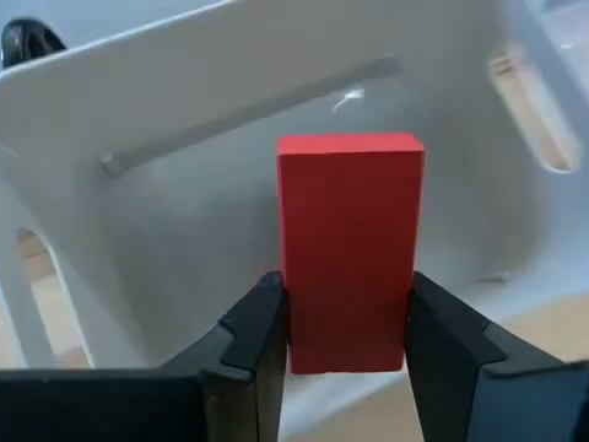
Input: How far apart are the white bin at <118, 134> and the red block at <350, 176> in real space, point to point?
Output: About 0.120 m.
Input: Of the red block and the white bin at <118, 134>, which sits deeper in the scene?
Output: The white bin.
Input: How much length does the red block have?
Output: About 0.058 m.
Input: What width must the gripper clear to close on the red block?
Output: About 0.029 m.
